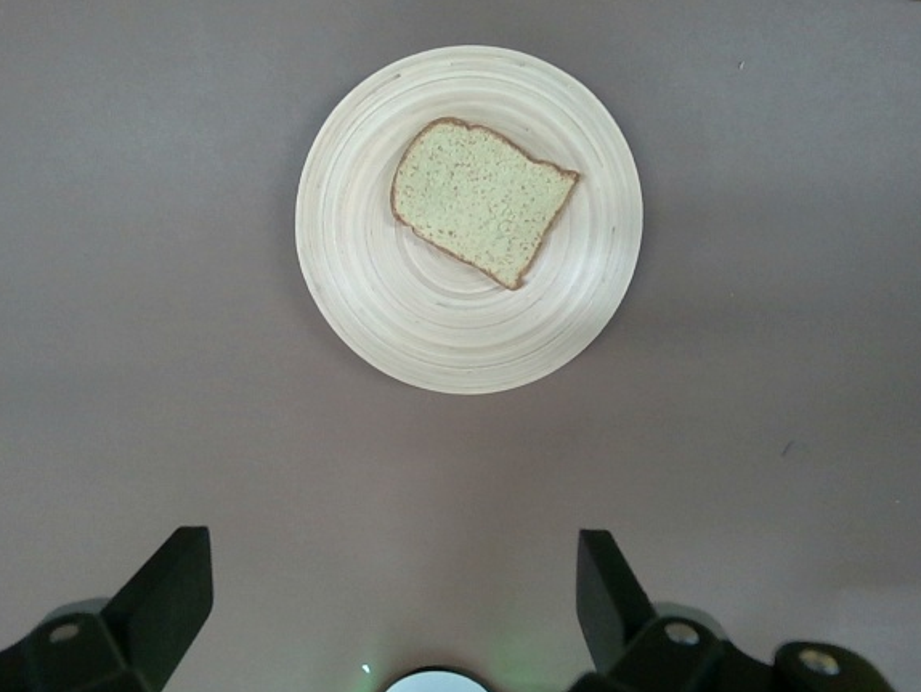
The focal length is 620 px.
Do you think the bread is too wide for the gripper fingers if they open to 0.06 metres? Yep
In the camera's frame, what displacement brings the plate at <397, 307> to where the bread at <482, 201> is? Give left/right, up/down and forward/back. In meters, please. 0.077 to the right / 0.091 up / 0.038 back
